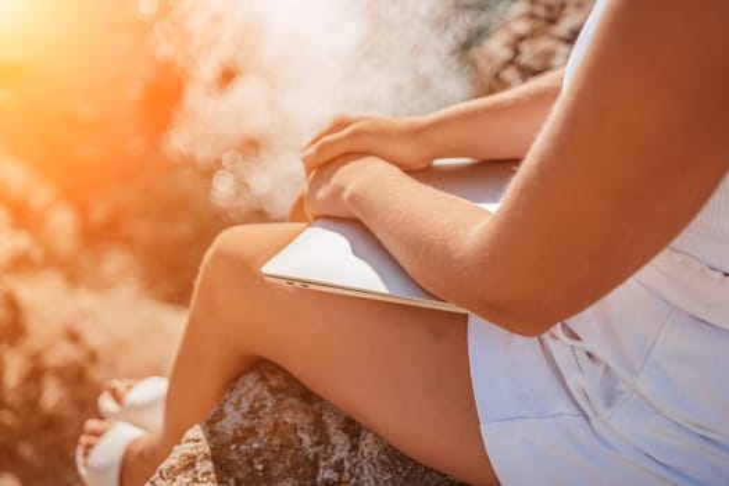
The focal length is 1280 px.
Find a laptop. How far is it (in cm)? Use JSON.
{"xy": [367, 256], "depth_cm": 128.4}
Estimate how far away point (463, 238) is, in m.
1.12
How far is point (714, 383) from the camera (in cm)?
112.6
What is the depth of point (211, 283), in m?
1.44
